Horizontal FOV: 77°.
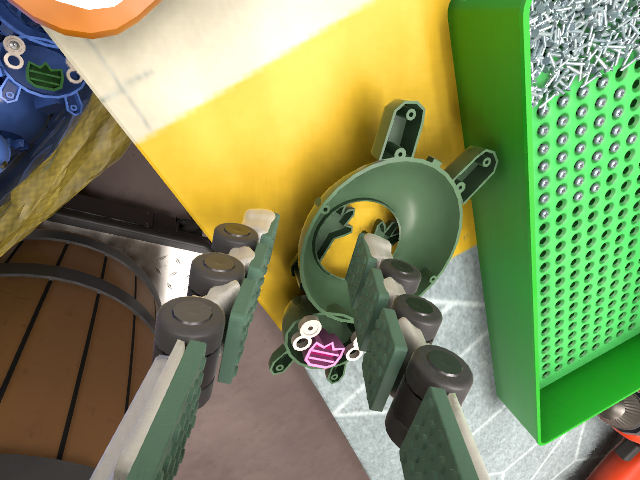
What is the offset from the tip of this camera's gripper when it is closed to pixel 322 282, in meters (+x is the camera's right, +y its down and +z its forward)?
(0.004, 0.011, 0.054)

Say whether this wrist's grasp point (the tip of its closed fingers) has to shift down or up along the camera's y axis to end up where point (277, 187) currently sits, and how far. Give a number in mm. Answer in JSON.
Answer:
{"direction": "up", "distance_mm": 35}

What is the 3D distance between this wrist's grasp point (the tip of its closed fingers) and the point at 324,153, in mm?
62

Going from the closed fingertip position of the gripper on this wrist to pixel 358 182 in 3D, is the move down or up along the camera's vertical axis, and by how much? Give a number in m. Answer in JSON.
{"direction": "up", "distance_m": 0.037}

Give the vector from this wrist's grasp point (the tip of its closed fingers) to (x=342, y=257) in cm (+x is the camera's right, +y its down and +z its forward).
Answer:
(1.5, -0.1, 6.6)

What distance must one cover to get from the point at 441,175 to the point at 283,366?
0.381ft

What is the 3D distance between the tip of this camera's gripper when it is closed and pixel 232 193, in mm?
57

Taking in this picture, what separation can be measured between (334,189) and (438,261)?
0.075m

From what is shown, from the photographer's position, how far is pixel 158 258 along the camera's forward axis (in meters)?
0.737

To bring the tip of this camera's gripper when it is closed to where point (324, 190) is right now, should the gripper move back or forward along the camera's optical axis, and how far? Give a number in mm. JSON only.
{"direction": "forward", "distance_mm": 44}

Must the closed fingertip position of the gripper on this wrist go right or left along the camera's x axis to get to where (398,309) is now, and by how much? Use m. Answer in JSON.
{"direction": "right", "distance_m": 0.025}

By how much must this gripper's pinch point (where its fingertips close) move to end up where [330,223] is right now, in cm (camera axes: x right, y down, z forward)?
(0.8, -1.9, 5.3)

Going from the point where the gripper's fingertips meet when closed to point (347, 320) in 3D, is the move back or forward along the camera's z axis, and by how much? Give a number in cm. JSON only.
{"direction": "forward", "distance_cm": 4.7}

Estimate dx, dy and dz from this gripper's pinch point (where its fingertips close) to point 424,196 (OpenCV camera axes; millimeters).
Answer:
(53, -32, 46)

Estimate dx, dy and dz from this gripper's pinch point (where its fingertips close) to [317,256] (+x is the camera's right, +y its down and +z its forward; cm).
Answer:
(0.1, -0.3, 4.8)

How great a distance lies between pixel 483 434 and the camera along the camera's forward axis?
13.95 inches

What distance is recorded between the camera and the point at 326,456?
146.1 centimetres

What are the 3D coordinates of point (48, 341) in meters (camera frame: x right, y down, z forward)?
(-0.296, 0.111, 0.440)

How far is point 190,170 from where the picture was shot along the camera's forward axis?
169 millimetres

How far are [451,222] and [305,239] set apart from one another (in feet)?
0.246
